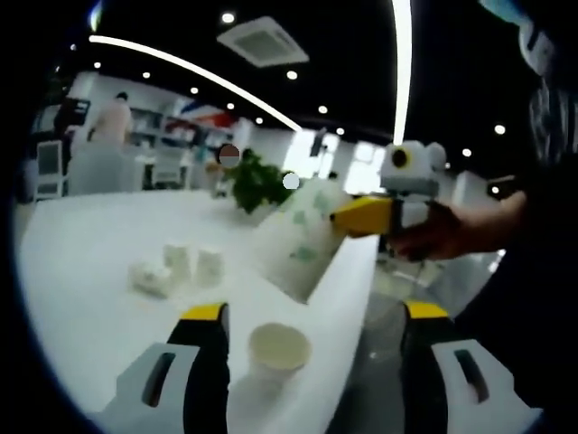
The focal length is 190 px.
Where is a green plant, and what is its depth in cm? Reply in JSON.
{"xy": [257, 181], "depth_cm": 74.0}
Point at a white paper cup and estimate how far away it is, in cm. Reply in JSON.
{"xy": [280, 350], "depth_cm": 18.3}
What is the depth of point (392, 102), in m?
2.990
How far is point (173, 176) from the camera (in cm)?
229.4
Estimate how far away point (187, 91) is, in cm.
347.2
